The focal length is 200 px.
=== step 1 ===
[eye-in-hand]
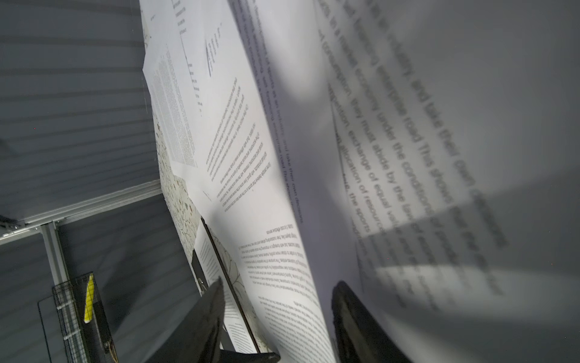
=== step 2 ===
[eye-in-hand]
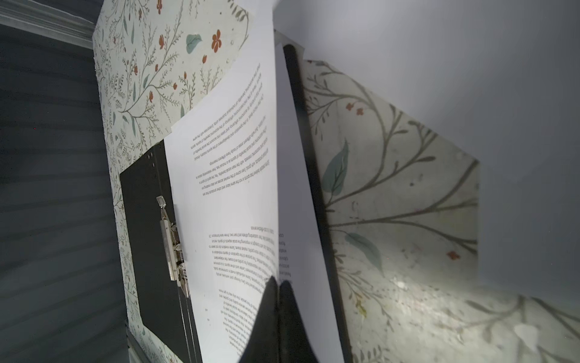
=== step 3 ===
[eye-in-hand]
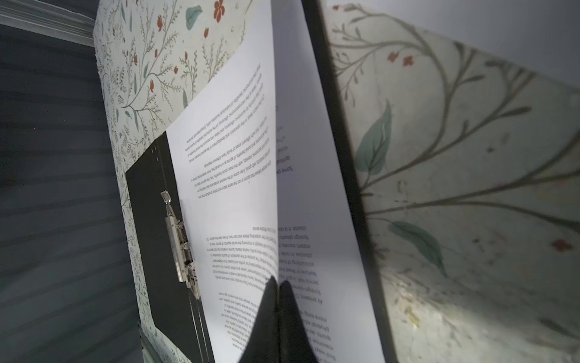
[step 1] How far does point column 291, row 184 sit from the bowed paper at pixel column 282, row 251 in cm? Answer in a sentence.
The actual distance between the bowed paper at pixel column 282, row 251 and point column 291, row 184 is close to 5.8 centimetres.

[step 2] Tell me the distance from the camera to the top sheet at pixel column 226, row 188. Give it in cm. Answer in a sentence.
The camera sees the top sheet at pixel column 226, row 188 at a depth of 18.9 centimetres.

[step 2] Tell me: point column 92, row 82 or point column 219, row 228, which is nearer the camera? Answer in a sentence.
Of point column 92, row 82 and point column 219, row 228, the shallower in depth is point column 219, row 228.

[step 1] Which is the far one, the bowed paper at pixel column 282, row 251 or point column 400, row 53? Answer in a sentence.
Comparing how far the bowed paper at pixel column 282, row 251 and point column 400, row 53 are from the camera, the farther is the bowed paper at pixel column 282, row 251.

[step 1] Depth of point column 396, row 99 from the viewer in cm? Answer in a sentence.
Relative to the camera, point column 396, row 99 sits at a depth of 6.3 centimetres.

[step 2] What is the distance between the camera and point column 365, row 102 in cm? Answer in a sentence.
From the lens, point column 365, row 102 is about 11.0 centimetres away.

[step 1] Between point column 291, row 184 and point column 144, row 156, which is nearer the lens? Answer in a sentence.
Between point column 144, row 156 and point column 291, row 184, the one closer to the camera is point column 291, row 184.

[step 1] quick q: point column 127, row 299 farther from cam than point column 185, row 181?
yes

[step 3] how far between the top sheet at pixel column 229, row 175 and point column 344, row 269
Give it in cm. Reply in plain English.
Straight-line distance, the top sheet at pixel column 229, row 175 to point column 344, row 269: 11.5 centimetres.

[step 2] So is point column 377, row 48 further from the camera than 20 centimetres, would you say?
no

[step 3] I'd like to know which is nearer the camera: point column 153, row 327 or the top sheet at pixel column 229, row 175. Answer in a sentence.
From the camera's viewpoint, the closer of point column 153, row 327 and the top sheet at pixel column 229, row 175 is the top sheet at pixel column 229, row 175.

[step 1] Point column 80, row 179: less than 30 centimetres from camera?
no

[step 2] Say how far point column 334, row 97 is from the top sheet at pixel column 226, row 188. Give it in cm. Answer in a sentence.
From point column 334, row 97 to the top sheet at pixel column 226, row 188 it is 12.0 centimetres.

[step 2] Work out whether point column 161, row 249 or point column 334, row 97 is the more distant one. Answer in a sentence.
Of the pair point column 161, row 249 and point column 334, row 97, the one farther out is point column 161, row 249.

